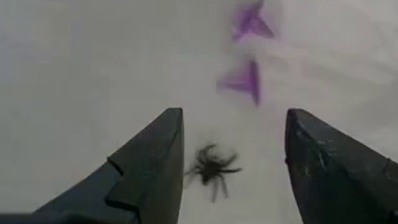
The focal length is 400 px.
What left/right and up/down correction puts the black spider located at column 211, row 167 dead ahead of the jaws in cm? Answer in JSON. Use signs: + is left and down. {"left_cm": 0.8, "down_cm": 7.6}
